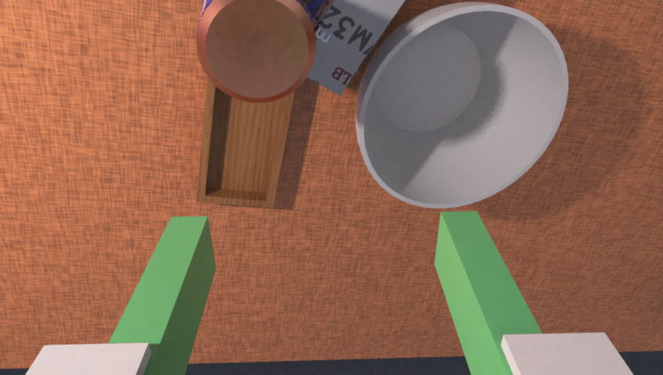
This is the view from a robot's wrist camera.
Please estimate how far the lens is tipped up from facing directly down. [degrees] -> 34 degrees.
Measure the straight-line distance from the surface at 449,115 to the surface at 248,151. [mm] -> 167 millimeters.
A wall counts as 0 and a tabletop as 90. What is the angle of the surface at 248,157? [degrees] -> 90 degrees.
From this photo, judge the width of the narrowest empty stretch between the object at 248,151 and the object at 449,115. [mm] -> 45 millimeters.
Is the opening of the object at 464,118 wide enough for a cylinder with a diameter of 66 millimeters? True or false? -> True.
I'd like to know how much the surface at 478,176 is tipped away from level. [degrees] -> 78 degrees.
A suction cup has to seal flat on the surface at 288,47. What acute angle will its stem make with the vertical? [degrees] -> 0 degrees.
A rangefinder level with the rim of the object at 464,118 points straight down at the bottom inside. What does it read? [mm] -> 71 millimeters.
